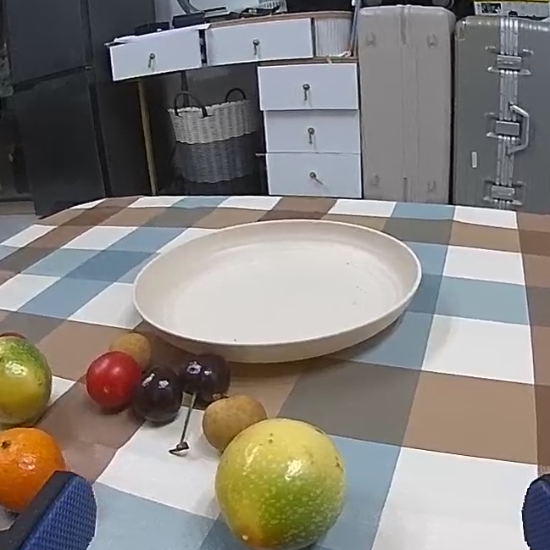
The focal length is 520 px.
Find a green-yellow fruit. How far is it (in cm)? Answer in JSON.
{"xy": [282, 475], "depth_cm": 16.6}
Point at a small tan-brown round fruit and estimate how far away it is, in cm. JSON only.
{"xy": [230, 414], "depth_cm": 22.5}
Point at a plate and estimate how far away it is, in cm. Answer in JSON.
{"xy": [258, 292], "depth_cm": 37.1}
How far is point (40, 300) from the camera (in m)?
0.40
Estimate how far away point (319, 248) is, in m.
0.42
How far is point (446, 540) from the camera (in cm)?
18.8
